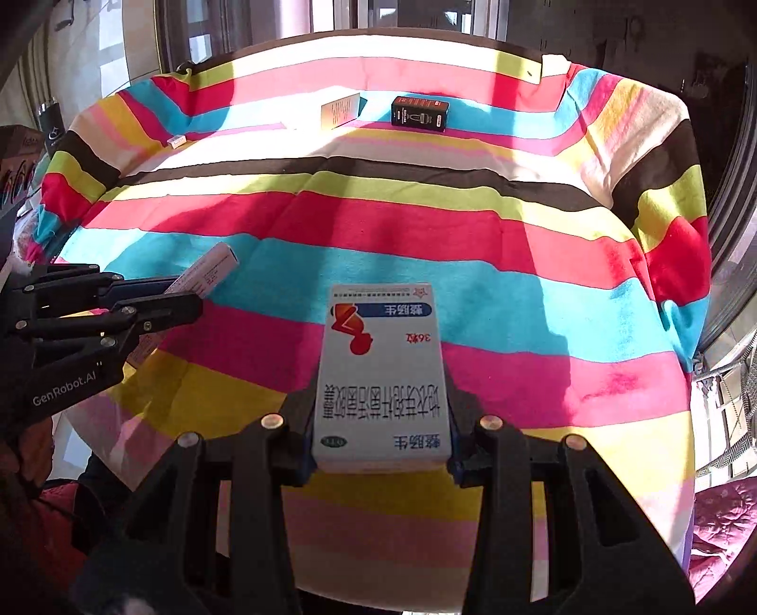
the white printed box at (382, 417) aperture needed (inches): 1.6
the striped cloth vs the white printed box at (382, 417) farther: striped cloth
